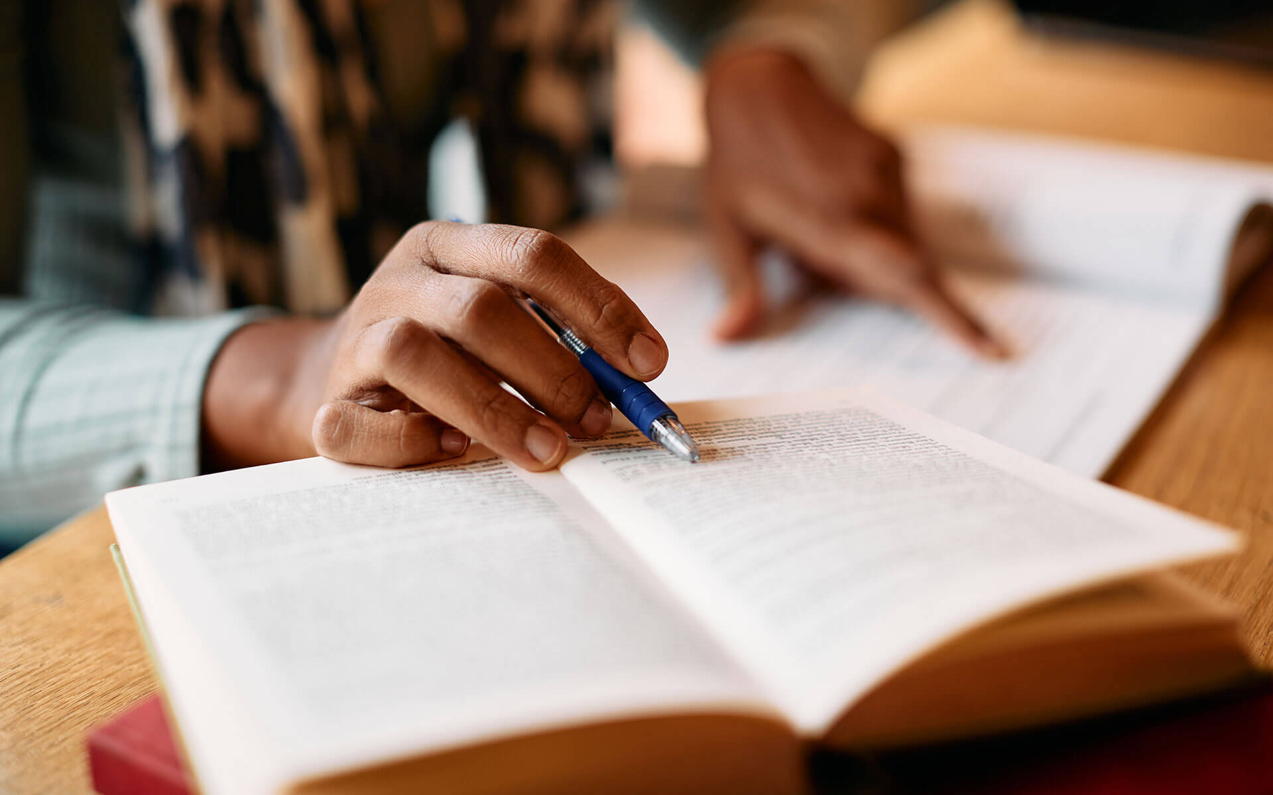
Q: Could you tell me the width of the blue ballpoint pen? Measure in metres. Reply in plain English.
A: In reality, the blue ballpoint pen is 0.010 m wide.
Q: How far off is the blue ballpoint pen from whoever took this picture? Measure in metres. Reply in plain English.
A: The depth at the blue ballpoint pen is 0.368 m.
